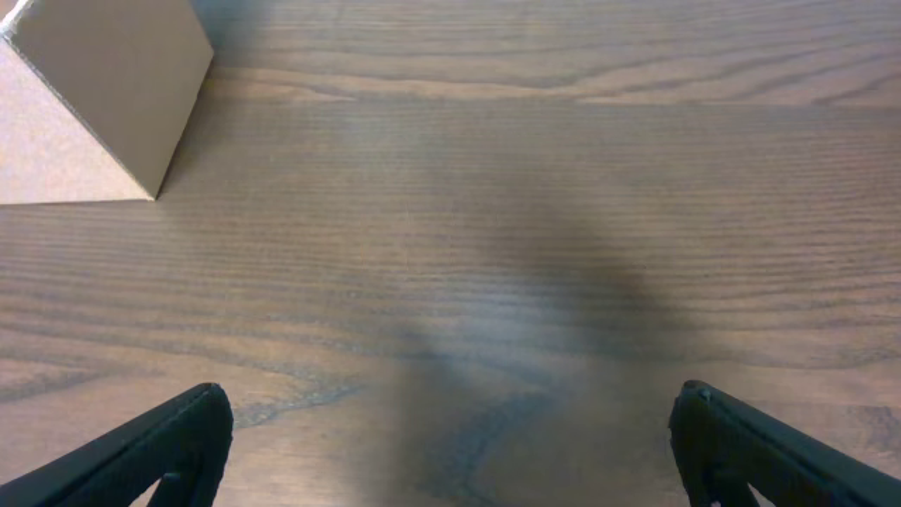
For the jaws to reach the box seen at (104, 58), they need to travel 16.2 centimeters left, 6.5 centimeters up and 15.8 centimeters forward.
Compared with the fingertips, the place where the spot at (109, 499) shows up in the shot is lower.
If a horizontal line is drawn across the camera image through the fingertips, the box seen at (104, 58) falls above it.
